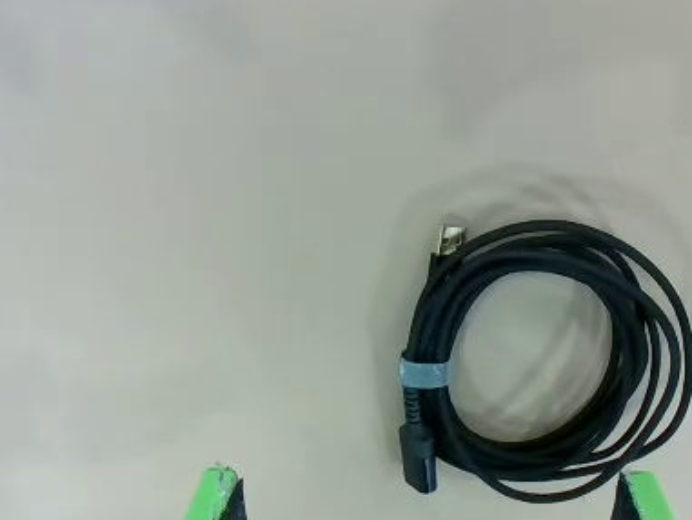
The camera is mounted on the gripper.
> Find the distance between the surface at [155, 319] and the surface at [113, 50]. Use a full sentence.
The straight-line distance between the surface at [155, 319] and the surface at [113, 50] is 116 mm.
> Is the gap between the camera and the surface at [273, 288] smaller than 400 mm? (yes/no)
Yes.
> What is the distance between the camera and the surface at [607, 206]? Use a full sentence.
The scene depth at the surface at [607, 206] is 271 mm.
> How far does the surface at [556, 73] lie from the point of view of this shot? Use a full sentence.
The distance between the lens and the surface at [556, 73] is 258 mm.
